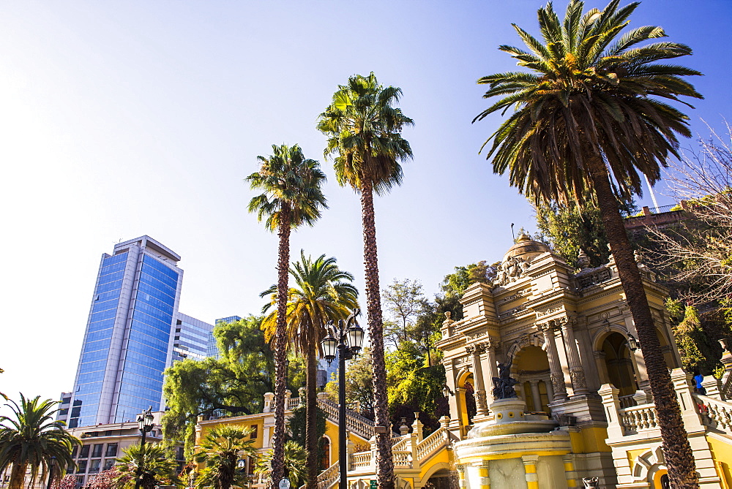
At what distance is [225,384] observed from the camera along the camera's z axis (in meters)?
49.6

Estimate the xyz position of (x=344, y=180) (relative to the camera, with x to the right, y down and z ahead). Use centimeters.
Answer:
(-110, -329, 2439)

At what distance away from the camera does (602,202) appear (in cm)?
1638

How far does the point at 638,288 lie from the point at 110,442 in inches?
3226

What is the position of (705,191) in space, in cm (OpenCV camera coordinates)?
(833, -131, 1171)

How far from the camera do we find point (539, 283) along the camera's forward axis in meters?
26.4

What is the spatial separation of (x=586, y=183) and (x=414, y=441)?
52.6 ft

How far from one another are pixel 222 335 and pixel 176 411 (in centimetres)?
842

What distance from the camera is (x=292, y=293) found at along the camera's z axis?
29.9m

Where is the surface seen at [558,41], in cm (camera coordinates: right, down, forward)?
(699, -741, 1736)

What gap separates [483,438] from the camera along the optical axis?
1886cm

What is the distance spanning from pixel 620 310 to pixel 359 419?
1896 cm

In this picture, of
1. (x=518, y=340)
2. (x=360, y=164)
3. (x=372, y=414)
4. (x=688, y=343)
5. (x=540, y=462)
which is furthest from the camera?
(x=372, y=414)

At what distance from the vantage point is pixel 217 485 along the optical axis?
64.3 ft

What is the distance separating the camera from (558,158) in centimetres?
1675

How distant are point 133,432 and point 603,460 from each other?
74.6 metres

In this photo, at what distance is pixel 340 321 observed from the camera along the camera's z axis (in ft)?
95.6

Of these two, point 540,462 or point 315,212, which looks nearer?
point 540,462

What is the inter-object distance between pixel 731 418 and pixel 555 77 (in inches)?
497

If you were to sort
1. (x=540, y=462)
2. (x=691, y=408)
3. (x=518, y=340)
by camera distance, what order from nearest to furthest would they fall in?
(x=691, y=408) → (x=540, y=462) → (x=518, y=340)

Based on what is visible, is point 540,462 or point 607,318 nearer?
point 540,462

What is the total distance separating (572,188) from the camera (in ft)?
66.2
